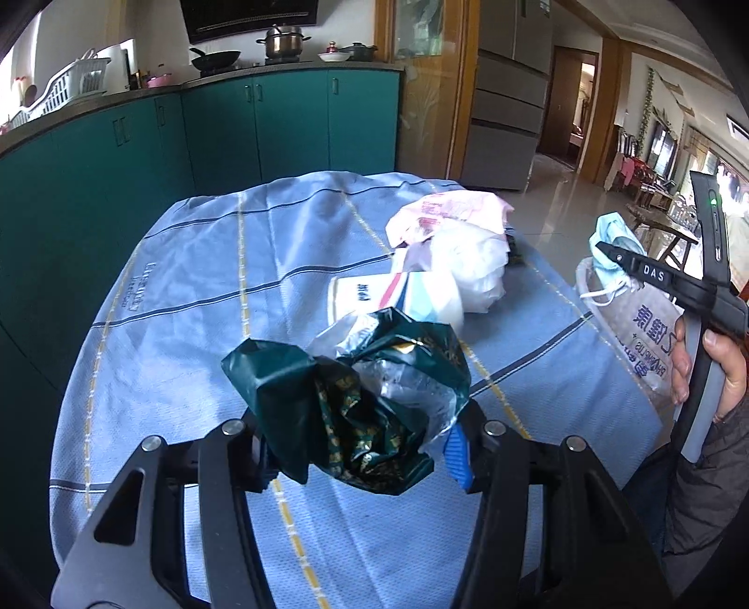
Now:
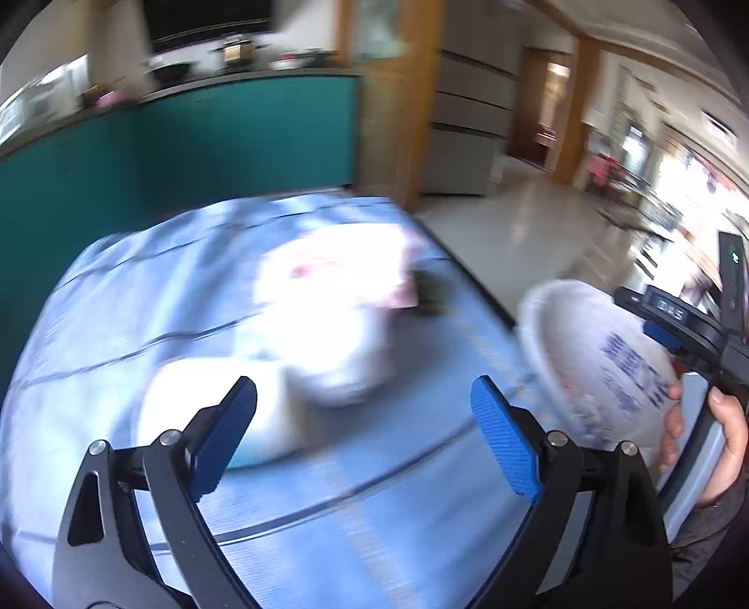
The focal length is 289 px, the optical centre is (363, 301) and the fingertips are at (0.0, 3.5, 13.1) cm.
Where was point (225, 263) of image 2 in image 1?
[343, 218]
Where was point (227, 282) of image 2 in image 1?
[351, 232]
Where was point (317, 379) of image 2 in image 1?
[471, 286]
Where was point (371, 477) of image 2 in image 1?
[504, 367]
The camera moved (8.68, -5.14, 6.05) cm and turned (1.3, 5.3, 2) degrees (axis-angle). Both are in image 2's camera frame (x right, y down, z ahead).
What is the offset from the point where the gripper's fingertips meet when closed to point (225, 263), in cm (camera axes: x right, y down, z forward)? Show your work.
In image 1: (343, 218)
Lens distortion: too large to triangulate
Estimated depth ~ 28.3 cm
Right of the camera ~ -14.7 cm
Down from the camera ~ -4.1 cm
From the fingertips = (right, down, depth) - fingertips = (-14.7, -4.1, 28.3) - (0.0, 3.5, 13.1) = (-14.7, -7.6, 15.2) cm
Would the fingertips close on that exact spot? no
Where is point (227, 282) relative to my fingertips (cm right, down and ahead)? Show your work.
In image 1: (351, 232)
Lens distortion: too large to triangulate
Estimated depth ~ 26.3 cm
Right of the camera ~ -13.5 cm
Down from the camera ~ -1.9 cm
From the fingertips = (right, down, depth) - fingertips = (-13.5, -1.9, 26.3) - (0.0, 3.5, 13.1) = (-13.5, -5.4, 13.2) cm
Would the fingertips close on that exact spot? no
